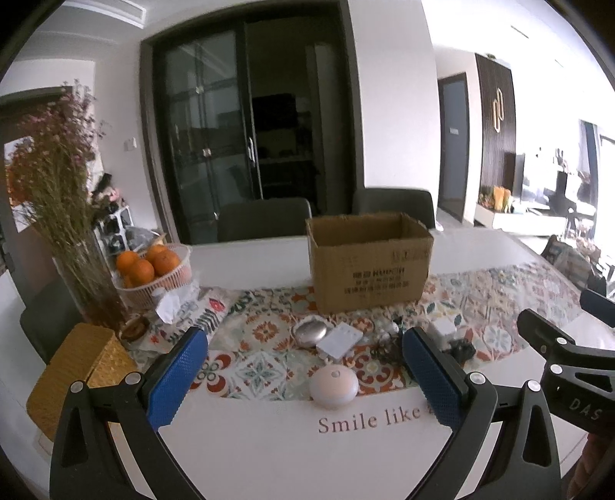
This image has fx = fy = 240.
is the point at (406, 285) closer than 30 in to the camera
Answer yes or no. Yes
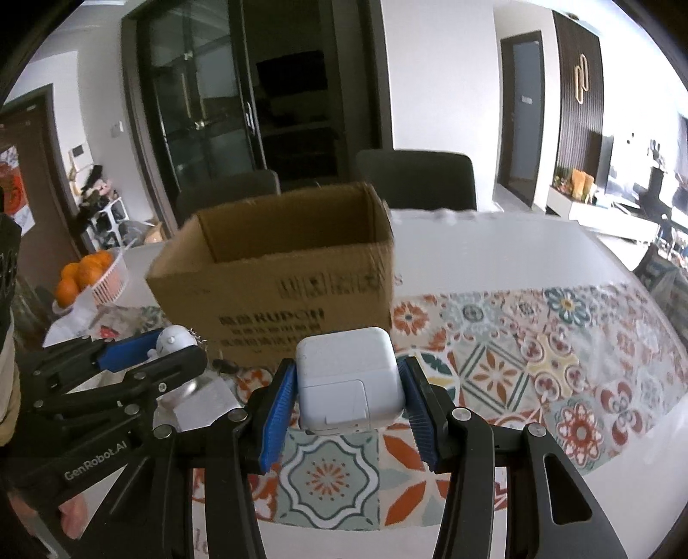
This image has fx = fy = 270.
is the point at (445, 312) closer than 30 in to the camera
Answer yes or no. Yes
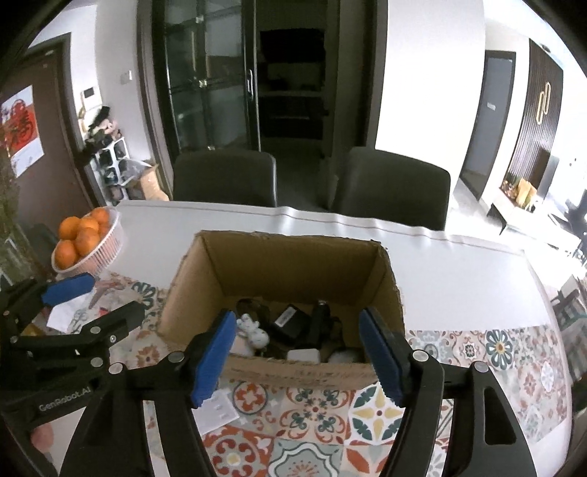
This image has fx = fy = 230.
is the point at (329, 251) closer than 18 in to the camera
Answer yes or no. Yes
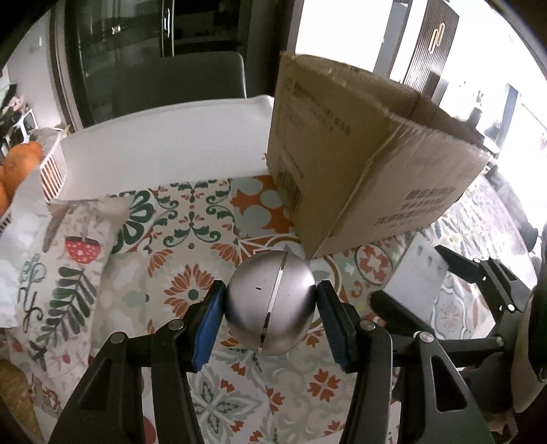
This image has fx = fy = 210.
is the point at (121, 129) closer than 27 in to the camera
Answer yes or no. Yes
